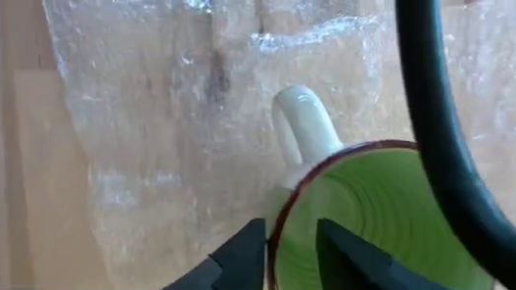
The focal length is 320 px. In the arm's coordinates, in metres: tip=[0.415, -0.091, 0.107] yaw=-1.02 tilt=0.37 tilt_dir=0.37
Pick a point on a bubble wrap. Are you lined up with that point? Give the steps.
Bubble wrap: at (176, 68)
Where the gripper would land: (268, 211)
Error right in the image ≈ -0.060 m
Error up in the image ≈ 0.095 m
Image right, in the arm's axes = (cos(yaw), sin(yaw)) = (cos(-1.02), sin(-1.02)) = (0.523, -0.852)
Image up, in the arm's axes = (-sin(yaw), cos(yaw)) = (0.852, 0.523)
Move = error right * image right + error up * image up = -0.060 * (0.523, -0.852) + 0.095 * (0.852, 0.523) = (0.050, 0.101) m
Target = tip + move = (0.415, -0.091) + (0.050, 0.101) = (0.465, 0.010) m
Distance to move = sqrt(0.050^2 + 0.101^2) = 0.113 m
Lined up (within 0.02 m)? 0.113 >= 0.02, so no
